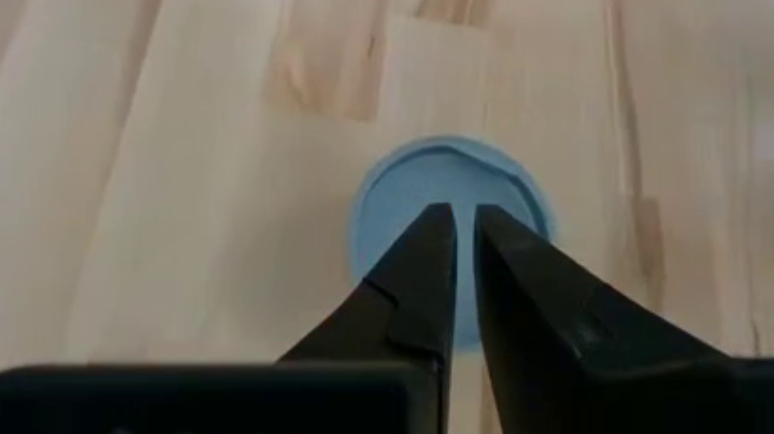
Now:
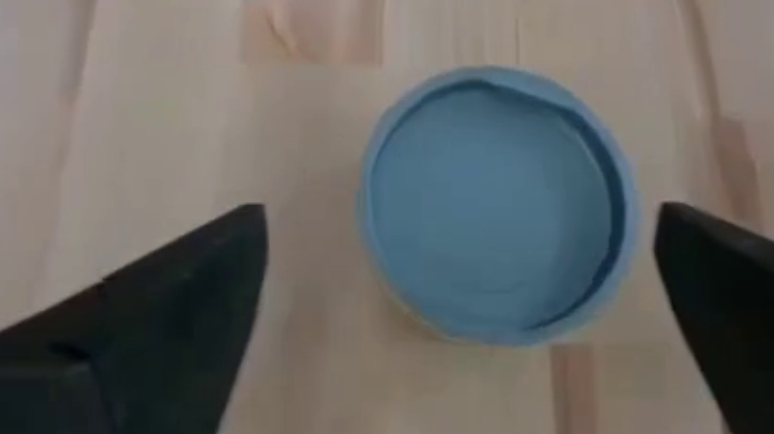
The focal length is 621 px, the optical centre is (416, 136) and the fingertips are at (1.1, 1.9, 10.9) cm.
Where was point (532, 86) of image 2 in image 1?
[489, 156]
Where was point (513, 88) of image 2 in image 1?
[474, 156]
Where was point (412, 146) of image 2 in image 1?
[393, 192]
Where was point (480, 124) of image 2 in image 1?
[448, 180]
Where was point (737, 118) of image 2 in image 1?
[653, 198]
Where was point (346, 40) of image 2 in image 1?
[348, 99]
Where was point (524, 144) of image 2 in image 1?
[479, 201]
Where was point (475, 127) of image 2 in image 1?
[443, 183]
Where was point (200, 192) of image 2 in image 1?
[218, 208]
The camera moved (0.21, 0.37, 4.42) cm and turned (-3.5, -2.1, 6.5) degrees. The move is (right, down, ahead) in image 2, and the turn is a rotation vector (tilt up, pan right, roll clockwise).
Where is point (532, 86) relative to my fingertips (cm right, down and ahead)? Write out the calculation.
Match in image 1: (489, 156)
Lens distortion: small
With the camera's turn undone = (489, 156) rotated by (3.5, 2.1, -6.5) degrees = (512, 108)
Shift in y = 108 - 86 = 22 px
Pixels from centre = 108 - 136 = -28 px
Depth = (focal length * move down - pixels from centre * move ahead) / shift = (621 * 0.37 - (-28) * 4.42) / 22 = (229.77 - (-123.76)) / 22 = 353.53 / 22 = 16.1 cm
Right of the camera = (x - centre x) * depth / focal length = (532 - 416) * 16.1 / 621 = 3.0 cm
Down from the camera = (y - centre y) * depth / focal length = (86 - 136) * 16.1 / 621 = -1.3 cm
Offset = (right, down, depth) - fingertips = (3.0, -1.3, 16.1) - (1.1, 1.9, 10.9) = (1.9, -3.2, 5.2) cm
Would closing now pinch that exact spot? no
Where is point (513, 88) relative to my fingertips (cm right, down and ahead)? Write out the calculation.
Match in image 1: (474, 156)
Lens distortion: small
With the camera's turn undone = (474, 156) rotated by (3.5, 2.1, -6.5) degrees = (497, 110)
Shift in y = 110 - 88 = 22 px
Pixels from centre = 110 - 136 = -26 px
Depth = (focal length * move down - pixels from centre * move ahead) / shift = (621 * 0.37 - (-26) * 4.42) / 22 = (229.77 - (-114.92)) / 22 = 344.69 / 22 = 15.7 cm
Right of the camera = (x - centre x) * depth / focal length = (513 - 416) * 15.7 / 621 = 2.5 cm
Down from the camera = (y - centre y) * depth / focal length = (88 - 136) * 15.7 / 621 = -1.2 cm
Offset = (right, down, depth) - fingertips = (2.5, -1.2, 15.7) - (1.1, 1.9, 10.9) = (1.4, -3.1, 4.8) cm
Would closing now pinch that exact spot? no
